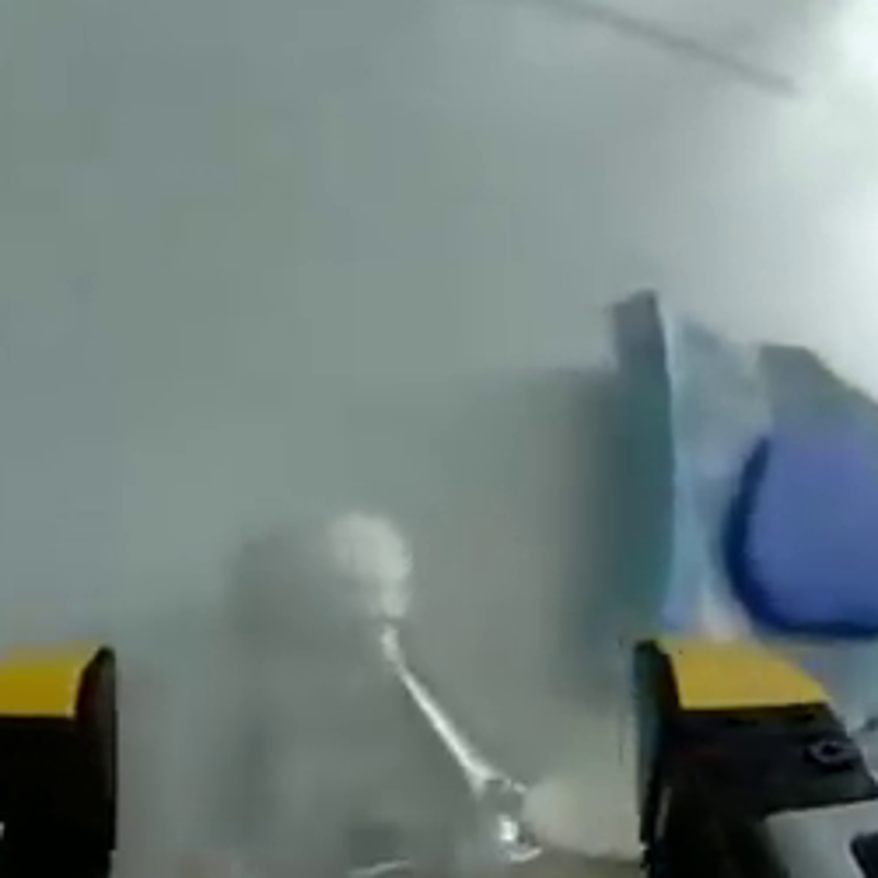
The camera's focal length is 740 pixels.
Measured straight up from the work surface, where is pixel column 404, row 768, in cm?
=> 0.0
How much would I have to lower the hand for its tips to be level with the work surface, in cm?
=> 2.7
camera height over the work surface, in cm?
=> 15.4
